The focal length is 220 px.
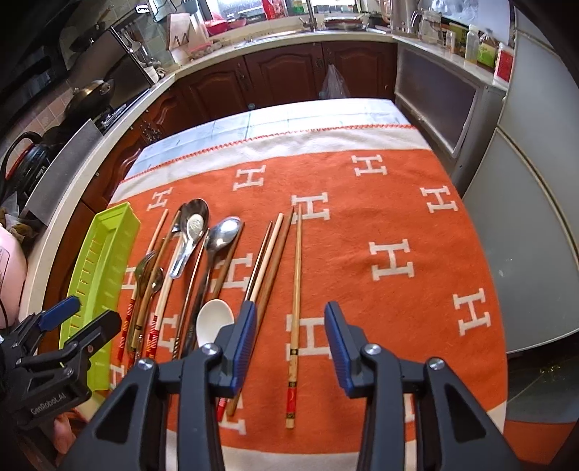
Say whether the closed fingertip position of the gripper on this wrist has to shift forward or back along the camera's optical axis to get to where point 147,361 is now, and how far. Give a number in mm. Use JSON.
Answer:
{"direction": "back", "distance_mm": 65}

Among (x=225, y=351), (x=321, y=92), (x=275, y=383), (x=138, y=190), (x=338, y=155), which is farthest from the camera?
(x=321, y=92)

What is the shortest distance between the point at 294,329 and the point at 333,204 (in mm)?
152

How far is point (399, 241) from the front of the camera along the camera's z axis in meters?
0.22

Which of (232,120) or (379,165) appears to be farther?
(232,120)

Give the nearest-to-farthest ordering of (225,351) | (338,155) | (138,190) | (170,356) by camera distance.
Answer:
1. (225,351)
2. (170,356)
3. (338,155)
4. (138,190)

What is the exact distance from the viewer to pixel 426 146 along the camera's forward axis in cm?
29.1

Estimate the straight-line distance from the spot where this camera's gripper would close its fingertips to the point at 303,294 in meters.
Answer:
0.09

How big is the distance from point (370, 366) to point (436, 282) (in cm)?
17.2

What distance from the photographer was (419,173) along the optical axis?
0.27 metres

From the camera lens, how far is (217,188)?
313 mm

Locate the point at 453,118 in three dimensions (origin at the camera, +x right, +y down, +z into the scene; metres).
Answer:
(0.548, -0.440, 0.489)

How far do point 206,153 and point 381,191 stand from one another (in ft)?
1.04

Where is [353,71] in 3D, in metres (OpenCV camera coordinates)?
(0.303, -0.861, 0.784)

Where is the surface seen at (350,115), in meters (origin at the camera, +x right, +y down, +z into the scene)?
(0.117, -0.263, 0.367)

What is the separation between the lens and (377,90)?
0.87m

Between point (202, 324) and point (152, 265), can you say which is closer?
point (202, 324)

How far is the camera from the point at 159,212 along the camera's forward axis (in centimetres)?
31.8

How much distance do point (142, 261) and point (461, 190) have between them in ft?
3.07

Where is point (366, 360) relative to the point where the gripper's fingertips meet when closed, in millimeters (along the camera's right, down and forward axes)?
(28, 6, -55)

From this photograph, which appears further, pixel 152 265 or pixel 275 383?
pixel 152 265

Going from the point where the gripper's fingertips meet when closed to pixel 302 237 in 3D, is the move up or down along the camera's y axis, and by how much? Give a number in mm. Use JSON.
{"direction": "up", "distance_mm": 50}

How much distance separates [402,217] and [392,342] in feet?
0.47

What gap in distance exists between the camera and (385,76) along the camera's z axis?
0.79 metres

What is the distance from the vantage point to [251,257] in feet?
0.81

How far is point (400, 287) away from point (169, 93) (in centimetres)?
113.1

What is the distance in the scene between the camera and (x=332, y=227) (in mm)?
245
